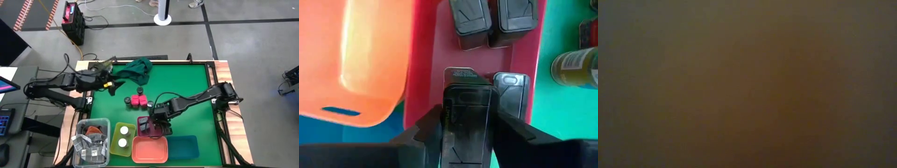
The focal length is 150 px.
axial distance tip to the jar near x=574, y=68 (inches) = 2.3
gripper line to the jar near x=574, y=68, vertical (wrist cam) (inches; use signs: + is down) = -0.7
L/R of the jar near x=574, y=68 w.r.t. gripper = right
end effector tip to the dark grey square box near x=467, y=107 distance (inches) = 1.1
